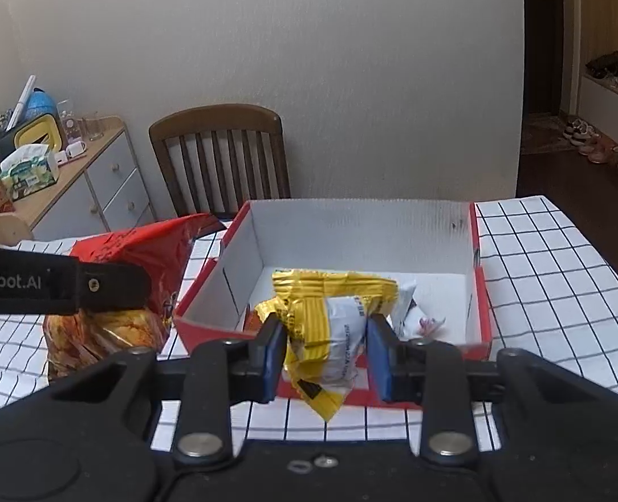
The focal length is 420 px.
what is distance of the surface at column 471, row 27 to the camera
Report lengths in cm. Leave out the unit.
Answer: 104.6
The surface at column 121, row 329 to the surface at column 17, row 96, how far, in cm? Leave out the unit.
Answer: 137.0
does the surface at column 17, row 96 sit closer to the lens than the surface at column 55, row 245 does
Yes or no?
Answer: No.
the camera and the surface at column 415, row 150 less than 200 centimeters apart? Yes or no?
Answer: Yes.
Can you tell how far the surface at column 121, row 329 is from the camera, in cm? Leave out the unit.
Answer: 17.5
